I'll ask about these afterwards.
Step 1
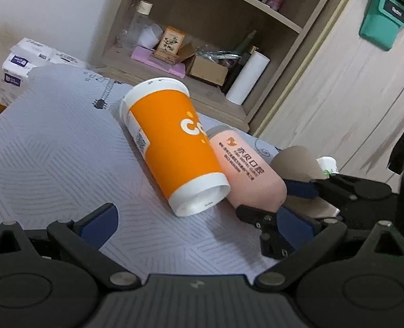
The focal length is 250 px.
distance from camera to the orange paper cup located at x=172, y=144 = 0.237 metres.
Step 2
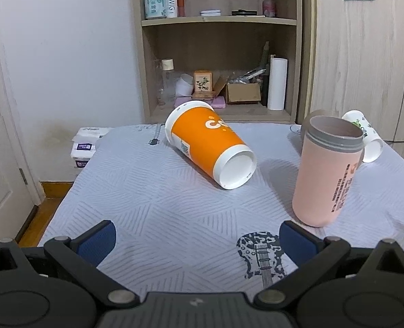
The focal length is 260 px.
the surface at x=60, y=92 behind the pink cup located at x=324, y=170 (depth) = 0.880 metres.
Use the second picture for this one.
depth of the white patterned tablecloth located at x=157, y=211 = 0.298 metres.
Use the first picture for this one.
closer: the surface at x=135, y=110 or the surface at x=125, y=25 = The surface at x=135, y=110.
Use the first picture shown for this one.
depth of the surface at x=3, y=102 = 0.720 metres.
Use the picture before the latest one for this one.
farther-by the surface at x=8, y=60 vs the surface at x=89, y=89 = 0.275 metres.
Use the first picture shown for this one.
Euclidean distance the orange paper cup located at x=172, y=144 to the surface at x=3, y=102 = 0.892 metres.
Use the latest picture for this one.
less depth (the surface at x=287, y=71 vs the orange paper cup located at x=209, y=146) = The orange paper cup located at x=209, y=146.
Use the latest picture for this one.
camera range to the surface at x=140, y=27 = 0.661 metres.
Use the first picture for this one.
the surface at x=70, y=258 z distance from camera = 0.072 metres.
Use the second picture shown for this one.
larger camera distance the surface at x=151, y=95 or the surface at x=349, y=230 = The surface at x=151, y=95.
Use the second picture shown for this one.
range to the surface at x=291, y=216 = 0.286 metres.
